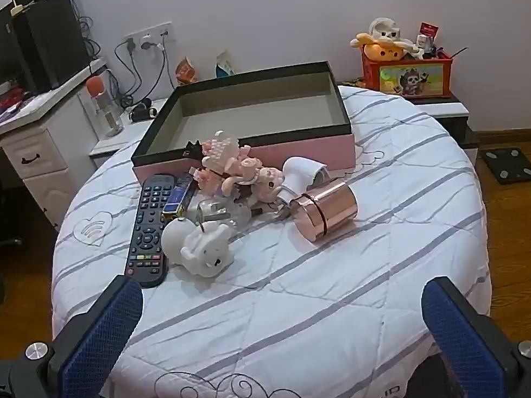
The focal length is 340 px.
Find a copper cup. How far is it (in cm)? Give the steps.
Pixel: (320, 210)
Edge pixels: (312, 189), (335, 228)
Apparent size = sqrt((335 - 312)**2 + (228 - 189)**2) = 45 px
Physical size ~ 4.3 cm
Distance from the camera = focal length * physical size / apparent size = 340 * 4.3 / 45 = 32.5 cm
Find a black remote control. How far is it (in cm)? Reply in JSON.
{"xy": [145, 262], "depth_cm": 32.1}
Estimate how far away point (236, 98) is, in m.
0.59
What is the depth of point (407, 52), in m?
1.10
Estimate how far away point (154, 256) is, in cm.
32.5
